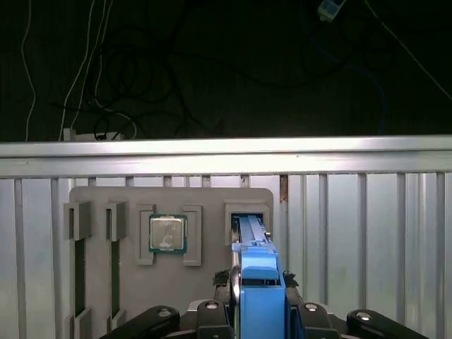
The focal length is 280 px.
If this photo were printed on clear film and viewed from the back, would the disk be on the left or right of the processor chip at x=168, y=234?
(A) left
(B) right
(A) left
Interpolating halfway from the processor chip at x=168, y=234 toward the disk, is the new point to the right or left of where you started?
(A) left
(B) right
(B) right
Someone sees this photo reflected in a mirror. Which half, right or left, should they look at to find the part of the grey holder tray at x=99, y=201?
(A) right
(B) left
(A) right
